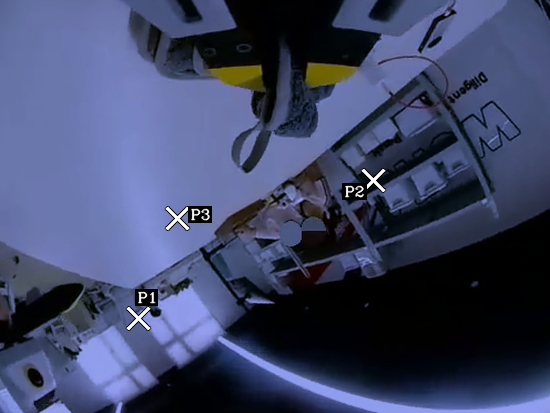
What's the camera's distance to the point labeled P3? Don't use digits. Sixty-three centimetres.
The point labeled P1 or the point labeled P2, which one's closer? The point labeled P2.
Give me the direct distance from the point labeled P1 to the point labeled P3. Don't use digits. Five hundred thirty-six centimetres.
